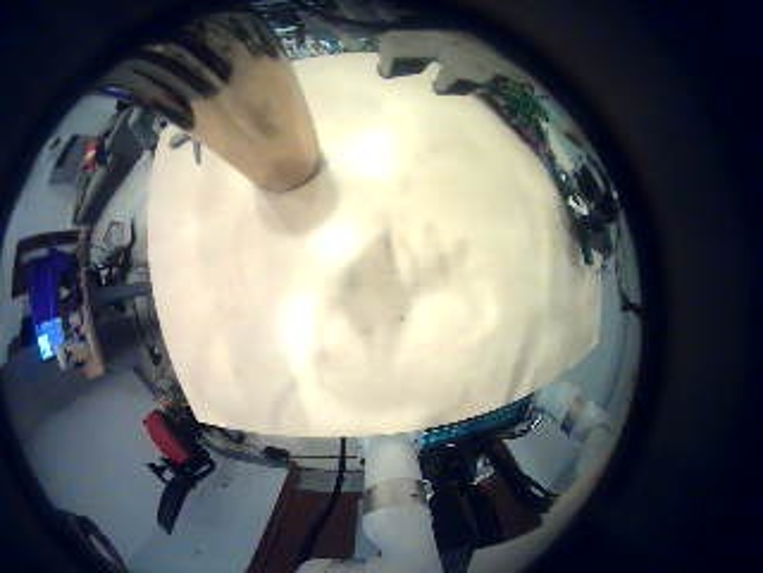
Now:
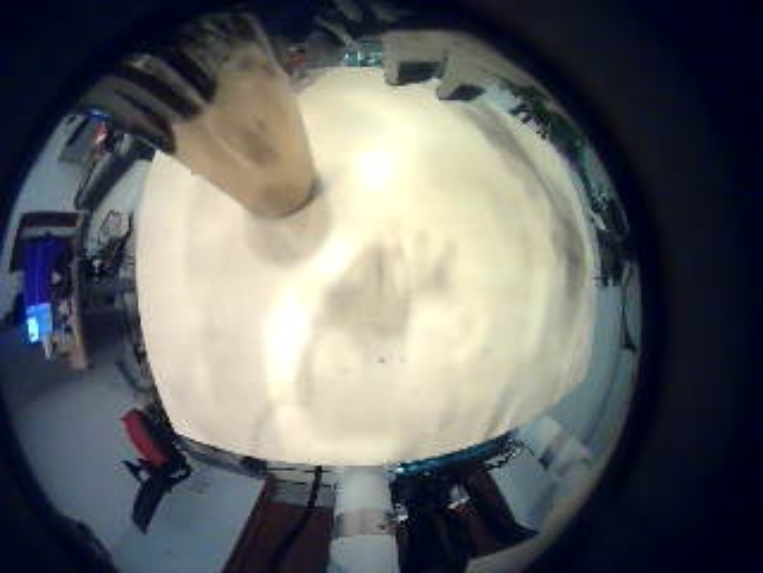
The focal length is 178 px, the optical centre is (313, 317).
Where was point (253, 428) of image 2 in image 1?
[274, 406]
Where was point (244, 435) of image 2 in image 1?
[265, 414]
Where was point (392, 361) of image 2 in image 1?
[408, 331]
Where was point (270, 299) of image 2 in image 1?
[285, 275]
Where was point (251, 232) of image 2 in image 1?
[261, 208]
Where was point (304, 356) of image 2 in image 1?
[321, 329]
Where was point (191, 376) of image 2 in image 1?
[210, 359]
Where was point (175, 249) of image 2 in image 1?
[187, 237]
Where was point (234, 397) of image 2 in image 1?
[254, 376]
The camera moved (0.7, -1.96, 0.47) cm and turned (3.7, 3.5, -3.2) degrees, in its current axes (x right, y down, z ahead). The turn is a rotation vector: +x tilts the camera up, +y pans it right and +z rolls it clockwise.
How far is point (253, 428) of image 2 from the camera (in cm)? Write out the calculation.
Same point in image 1: (274, 406)
Lens distortion: too large to triangulate
Depth by eye ≈ 25.5 cm
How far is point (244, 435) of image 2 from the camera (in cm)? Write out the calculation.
Same point in image 1: (265, 414)
Lens distortion: too large to triangulate
Depth by eye ≈ 26.1 cm
